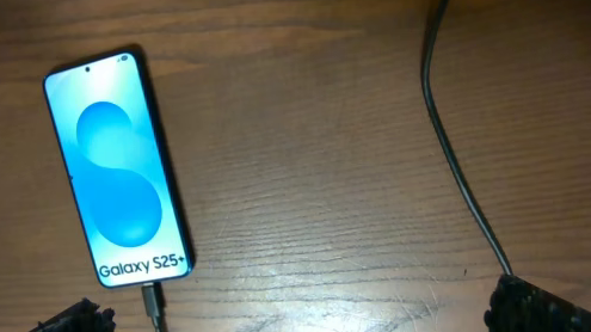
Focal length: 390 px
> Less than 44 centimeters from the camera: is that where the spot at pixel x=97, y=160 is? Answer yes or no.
yes
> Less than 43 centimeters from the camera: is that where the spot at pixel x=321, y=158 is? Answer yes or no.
yes
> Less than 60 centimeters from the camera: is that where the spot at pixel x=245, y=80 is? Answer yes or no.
yes
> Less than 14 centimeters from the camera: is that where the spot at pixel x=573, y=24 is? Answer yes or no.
no
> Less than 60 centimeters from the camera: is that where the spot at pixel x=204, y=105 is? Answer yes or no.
yes
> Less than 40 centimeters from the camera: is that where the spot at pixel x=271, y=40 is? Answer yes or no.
yes
